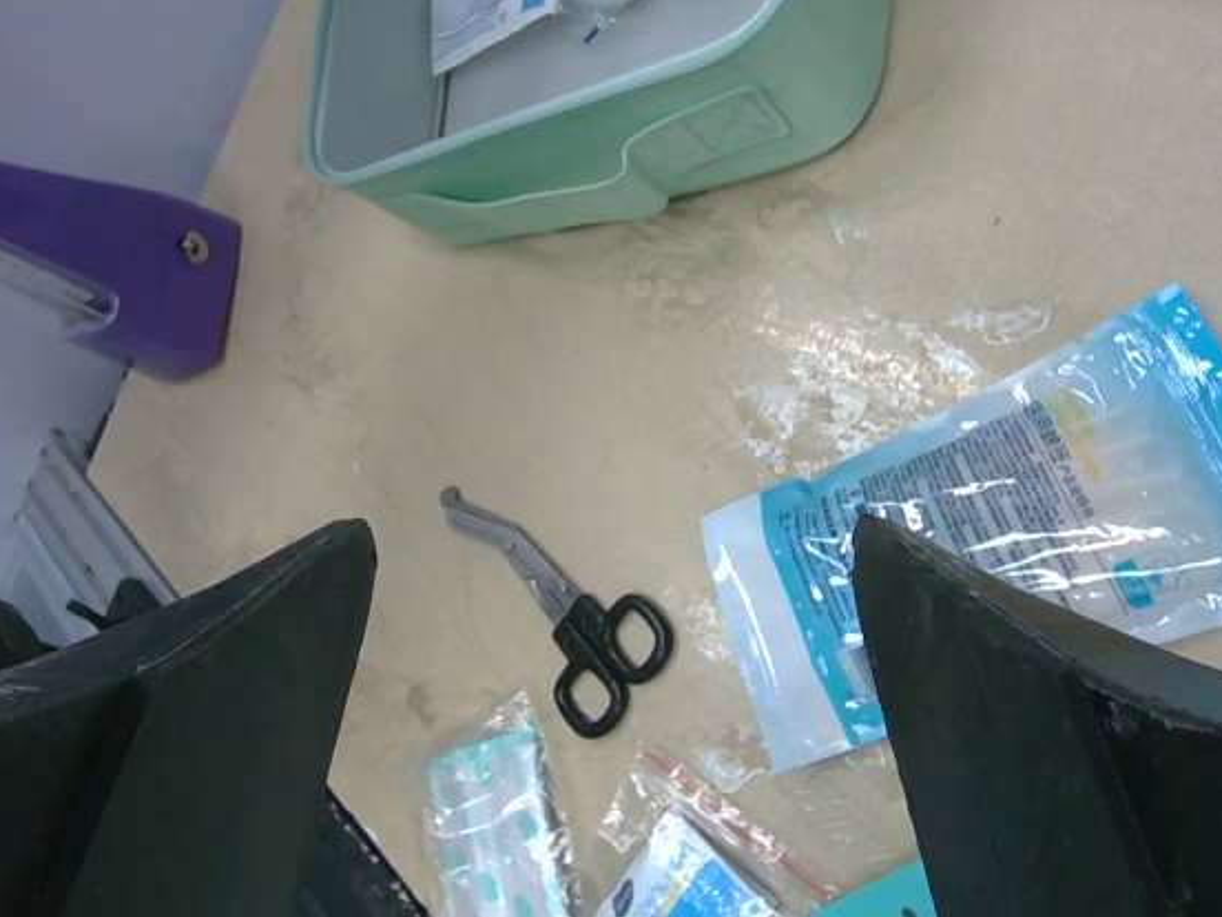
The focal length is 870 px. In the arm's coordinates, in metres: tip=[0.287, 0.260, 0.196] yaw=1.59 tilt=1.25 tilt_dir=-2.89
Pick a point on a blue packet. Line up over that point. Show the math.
Blue packet: at (1121, 481)
Where the gripper would land: (925, 618)
Error right in the picture: about 0.064 m
Error up in the picture: about 0.037 m
Picture right, in the arm's axes = (cos(yaw), sin(yaw)) = (cos(1.59), sin(1.59)) = (-0.019, 1.000)
Picture up, in the arm's axes = (-sin(yaw), cos(yaw)) = (-1.000, -0.019)
Move = error right * picture right + error up * picture up = 0.064 * (-0.019, 1.000) + 0.037 * (-1.000, -0.019) = (-0.038, 0.063) m
Target = tip + move = (0.287, 0.260) + (-0.038, 0.063) = (0.249, 0.323) m
Distance to move = sqrt((-0.038)^2 + 0.063^2) = 0.074 m
Lined up to begin with (within 0.02 m)? 0.074 >= 0.02, so no
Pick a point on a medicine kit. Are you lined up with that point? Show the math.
Medicine kit: at (742, 65)
Where the gripper would land: (925, 618)
Error right in the picture: about -0.016 m
Error up in the picture: about 0.172 m
Picture right, in the arm's axes = (cos(yaw), sin(yaw)) = (cos(1.59), sin(1.59)) = (-0.019, 1.000)
Picture up, in the arm's axes = (-sin(yaw), cos(yaw)) = (-1.000, -0.019)
Move = error right * picture right + error up * picture up = -0.016 * (-0.019, 1.000) + 0.172 * (-1.000, -0.019) = (-0.172, -0.019) m
Target = tip + move = (0.287, 0.260) + (-0.172, -0.019) = (0.115, 0.241) m
Distance to move = sqrt((-0.172)^2 + (-0.019)^2) = 0.173 m
Lined up (within 0.02 m)? 0.173 >= 0.02, so no
